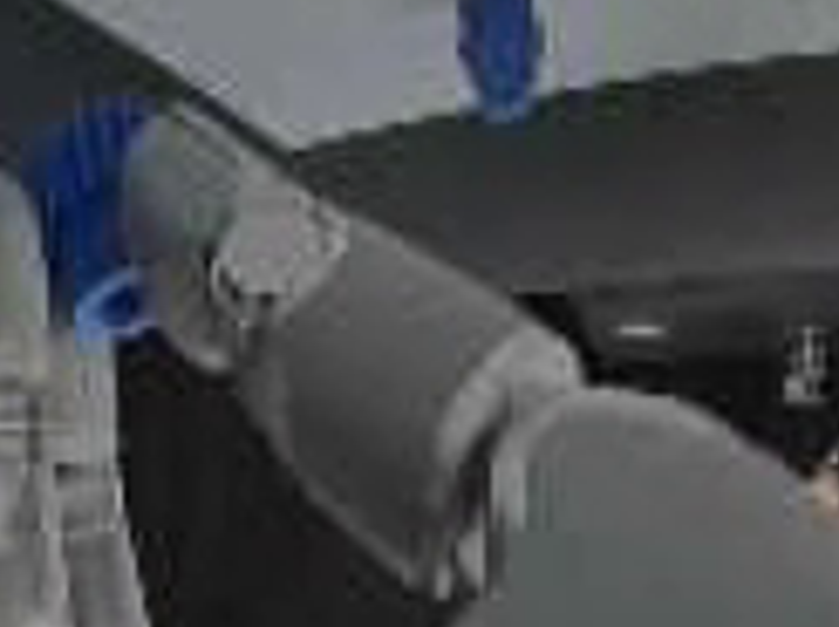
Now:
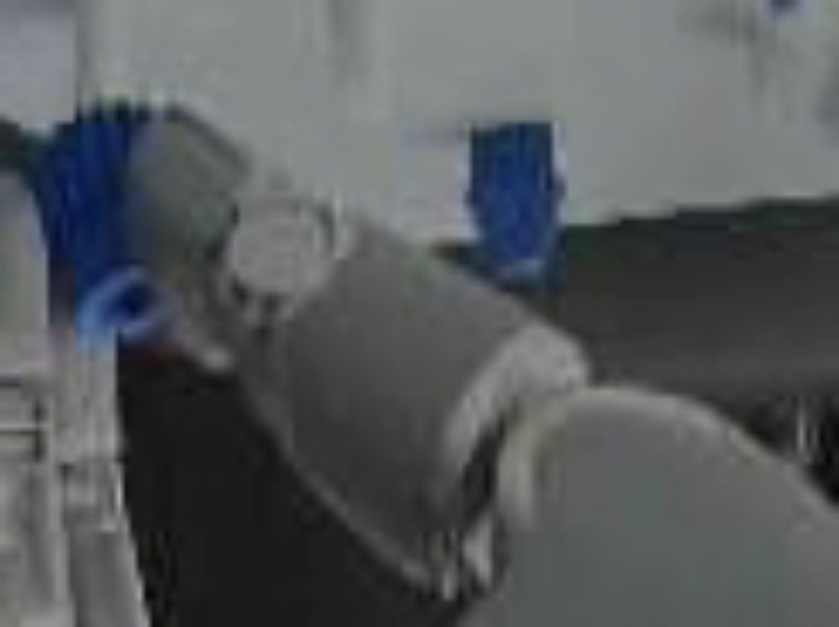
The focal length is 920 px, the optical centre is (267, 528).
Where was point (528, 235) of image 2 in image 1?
[519, 85]
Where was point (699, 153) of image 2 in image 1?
[668, 9]
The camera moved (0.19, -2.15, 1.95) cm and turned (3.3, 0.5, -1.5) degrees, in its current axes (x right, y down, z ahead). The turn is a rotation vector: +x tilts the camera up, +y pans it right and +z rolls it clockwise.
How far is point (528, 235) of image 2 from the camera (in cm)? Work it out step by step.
In image 1: (519, 85)
Lens distortion: too large to triangulate
Depth: about 18.7 cm
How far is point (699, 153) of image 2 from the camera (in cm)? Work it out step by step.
In image 1: (668, 9)
Lens distortion: too large to triangulate
Depth: about 20.1 cm
